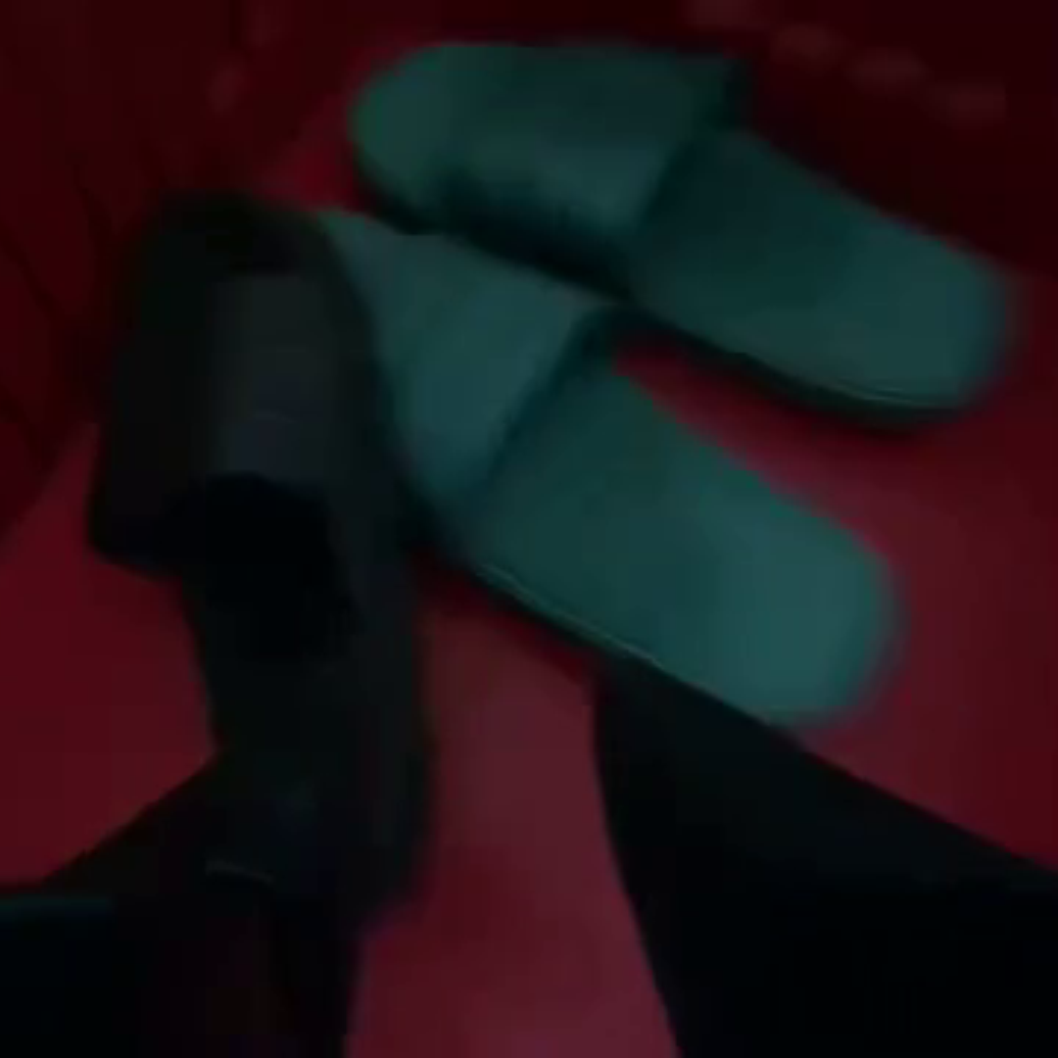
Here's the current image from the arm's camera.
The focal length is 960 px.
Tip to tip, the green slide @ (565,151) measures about 246 mm.
